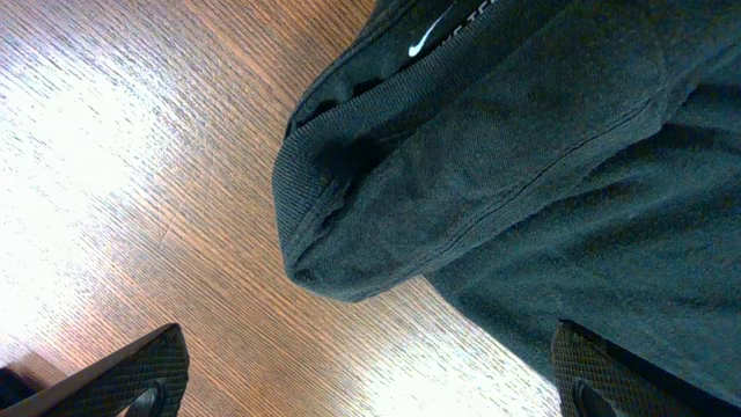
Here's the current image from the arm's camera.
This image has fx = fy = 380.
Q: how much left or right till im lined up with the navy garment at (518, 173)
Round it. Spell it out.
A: Five centimetres right.
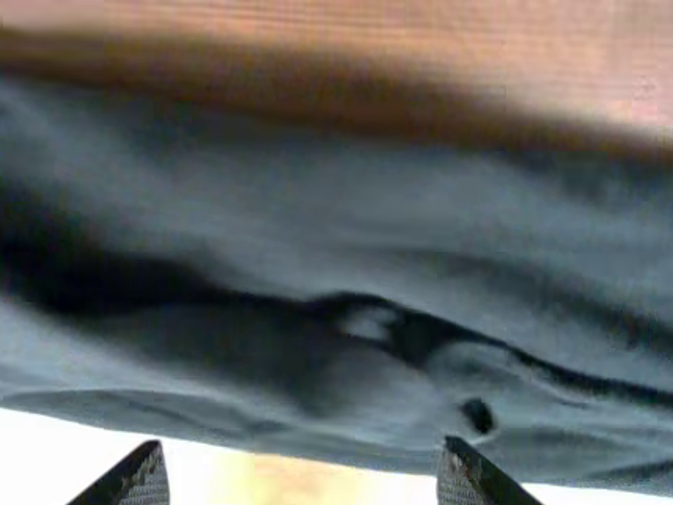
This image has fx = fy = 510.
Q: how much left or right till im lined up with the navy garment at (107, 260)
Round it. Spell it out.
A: Eight centimetres left.
